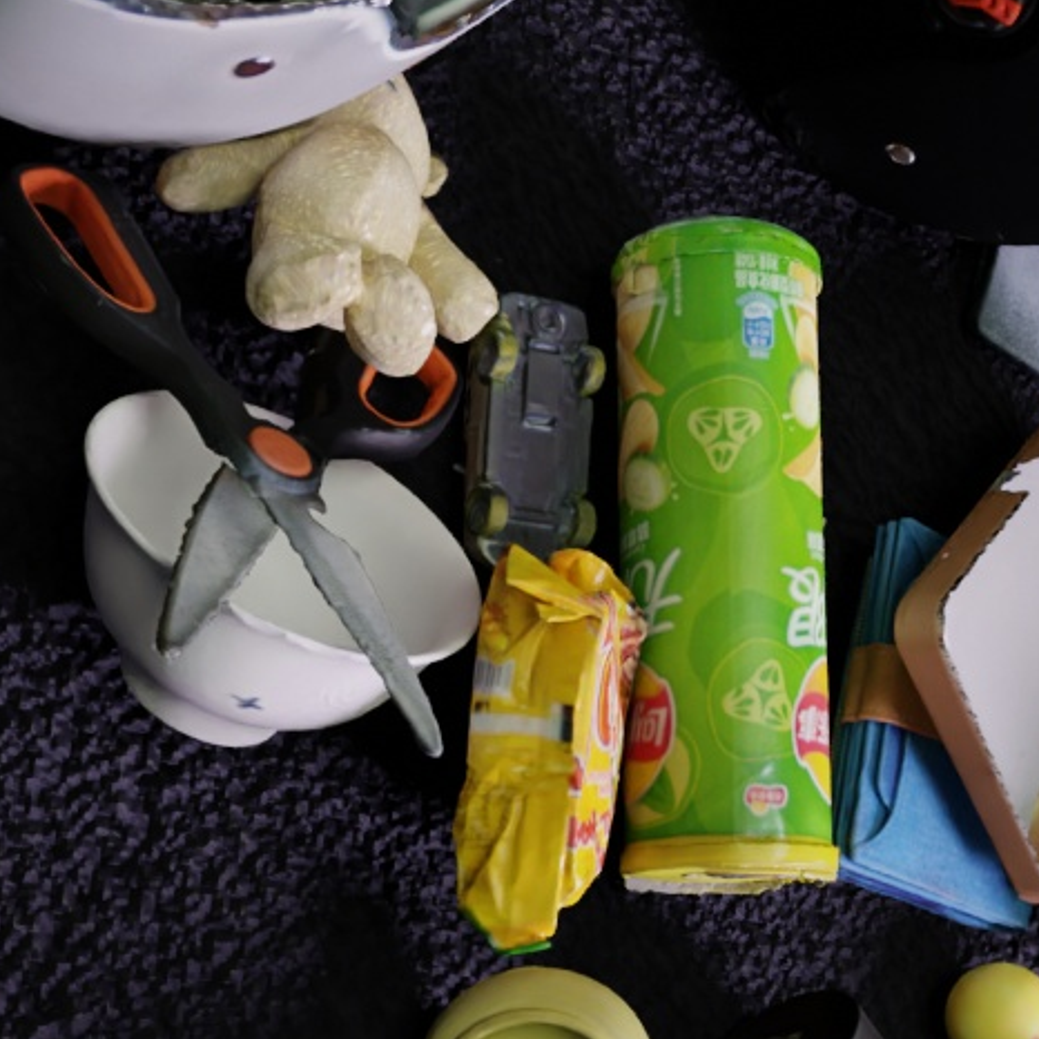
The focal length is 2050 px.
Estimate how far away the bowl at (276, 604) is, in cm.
57.6
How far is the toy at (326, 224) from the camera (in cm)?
58.3
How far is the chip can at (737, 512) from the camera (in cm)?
67.8
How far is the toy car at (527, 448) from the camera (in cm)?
66.2
